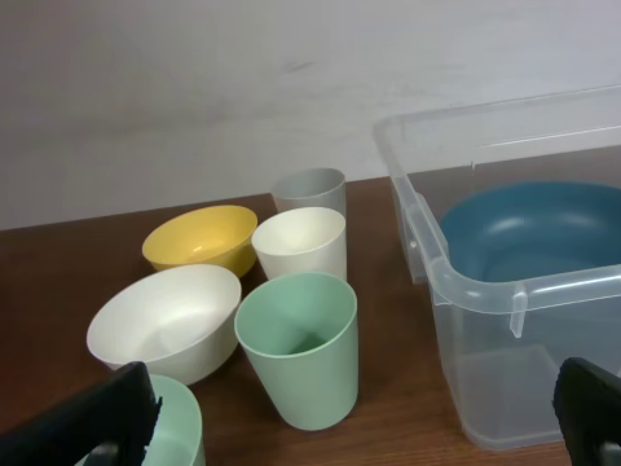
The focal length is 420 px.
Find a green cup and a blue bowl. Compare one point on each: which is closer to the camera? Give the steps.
Green cup: at (296, 319), depth ≈ 29.5 cm
Blue bowl: at (529, 231), depth ≈ 41.2 cm
Compare the depths: 29.5 < 41.2
Closer: green cup
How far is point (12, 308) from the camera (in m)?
0.440
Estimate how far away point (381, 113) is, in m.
0.572
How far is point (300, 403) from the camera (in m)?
0.248
